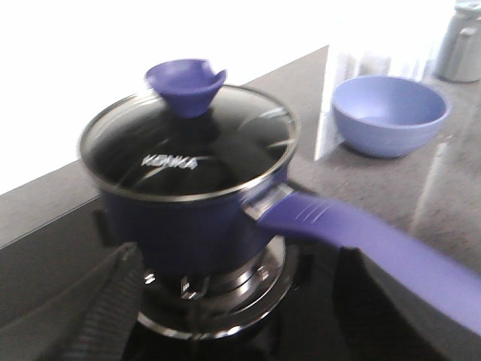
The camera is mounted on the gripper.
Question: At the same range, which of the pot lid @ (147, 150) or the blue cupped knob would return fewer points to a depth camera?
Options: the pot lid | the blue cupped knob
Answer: the blue cupped knob

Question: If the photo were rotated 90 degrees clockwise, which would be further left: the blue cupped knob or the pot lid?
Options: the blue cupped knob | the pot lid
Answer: the pot lid

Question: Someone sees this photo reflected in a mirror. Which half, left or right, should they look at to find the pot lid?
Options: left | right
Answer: right

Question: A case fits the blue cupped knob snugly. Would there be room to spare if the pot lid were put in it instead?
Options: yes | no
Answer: no

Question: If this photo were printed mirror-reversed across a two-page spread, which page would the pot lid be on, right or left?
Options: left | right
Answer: right

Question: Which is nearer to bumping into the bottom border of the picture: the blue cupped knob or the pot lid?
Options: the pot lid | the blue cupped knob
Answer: the pot lid

